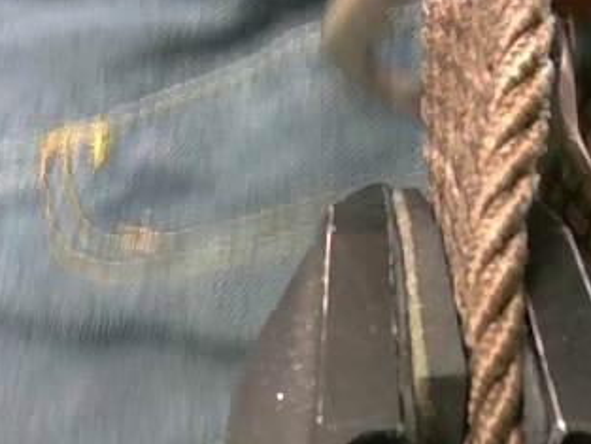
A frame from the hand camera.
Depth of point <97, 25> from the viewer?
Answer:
Approx. 19.2cm
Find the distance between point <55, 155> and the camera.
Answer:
Approx. 17.8cm
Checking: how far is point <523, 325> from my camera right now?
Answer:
Approx. 6.2cm
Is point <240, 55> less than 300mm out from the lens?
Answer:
Yes
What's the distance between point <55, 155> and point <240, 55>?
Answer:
Approx. 4.9cm
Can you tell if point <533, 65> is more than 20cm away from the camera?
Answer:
No
